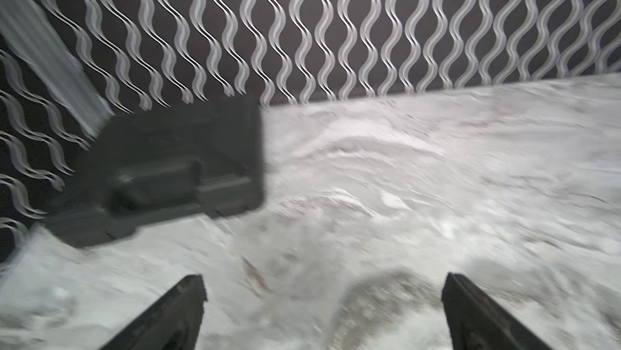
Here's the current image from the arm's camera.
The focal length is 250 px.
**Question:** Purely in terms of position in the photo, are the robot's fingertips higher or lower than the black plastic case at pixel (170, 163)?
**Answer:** Lower.

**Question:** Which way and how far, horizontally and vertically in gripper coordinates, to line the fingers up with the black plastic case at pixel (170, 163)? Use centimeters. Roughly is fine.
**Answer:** Left: 20 cm, then down: 8 cm.

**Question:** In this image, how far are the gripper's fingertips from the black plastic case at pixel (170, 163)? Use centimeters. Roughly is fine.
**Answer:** 31 cm.

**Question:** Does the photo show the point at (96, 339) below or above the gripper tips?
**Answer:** Below.

